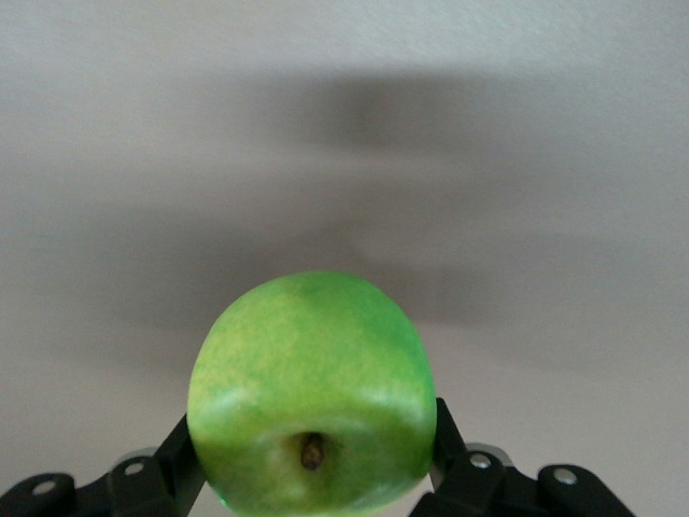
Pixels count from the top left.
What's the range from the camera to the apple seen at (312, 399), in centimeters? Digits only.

10.5

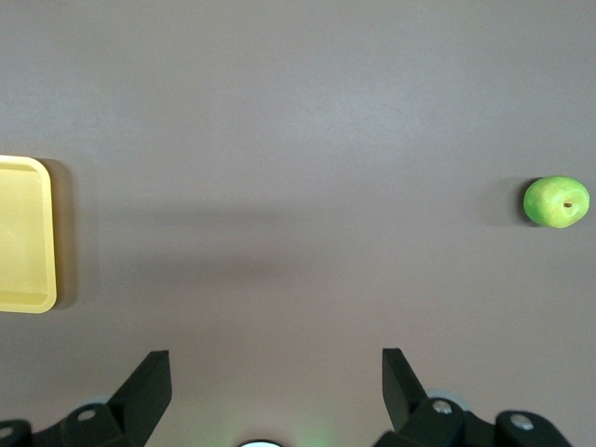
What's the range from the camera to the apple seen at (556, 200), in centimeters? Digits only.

53.4

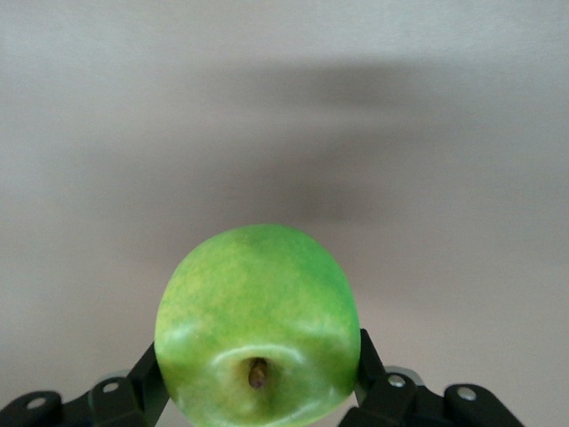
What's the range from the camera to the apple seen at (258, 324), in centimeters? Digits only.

10.5

